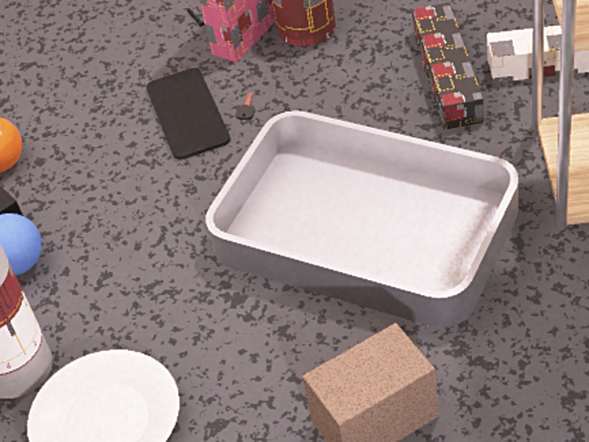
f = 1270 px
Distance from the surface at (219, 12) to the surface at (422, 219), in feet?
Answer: The distance from the surface at (422, 219) to the surface at (219, 12) is 1.2 ft.
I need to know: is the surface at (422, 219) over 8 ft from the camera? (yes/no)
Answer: No
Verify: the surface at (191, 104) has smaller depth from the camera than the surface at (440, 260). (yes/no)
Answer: No
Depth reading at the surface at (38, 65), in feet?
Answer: The range from the camera to the surface at (38, 65) is 5.3 ft.
